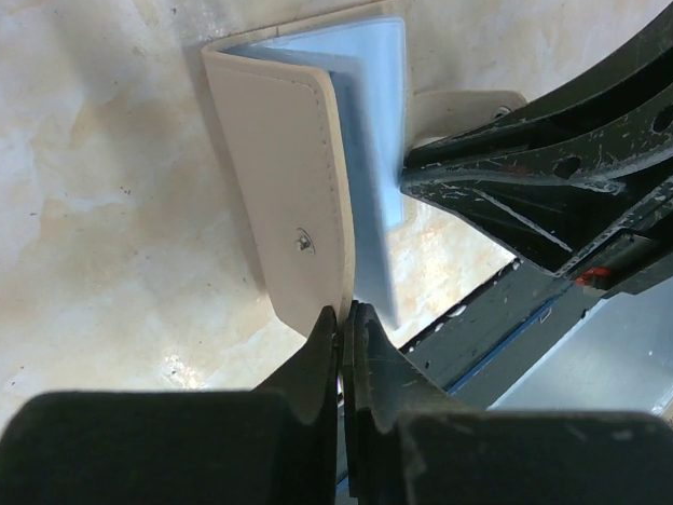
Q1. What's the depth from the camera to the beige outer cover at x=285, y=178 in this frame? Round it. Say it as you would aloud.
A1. Fourteen centimetres

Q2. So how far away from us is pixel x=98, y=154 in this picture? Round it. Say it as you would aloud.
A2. Fifteen centimetres

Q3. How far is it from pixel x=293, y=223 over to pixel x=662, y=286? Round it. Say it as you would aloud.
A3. Fifty-four centimetres

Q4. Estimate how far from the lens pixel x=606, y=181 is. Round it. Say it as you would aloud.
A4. Fourteen centimetres

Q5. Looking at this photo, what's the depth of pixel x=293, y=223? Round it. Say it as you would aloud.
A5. Fifteen centimetres

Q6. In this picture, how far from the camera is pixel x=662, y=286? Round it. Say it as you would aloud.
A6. Fifty-two centimetres

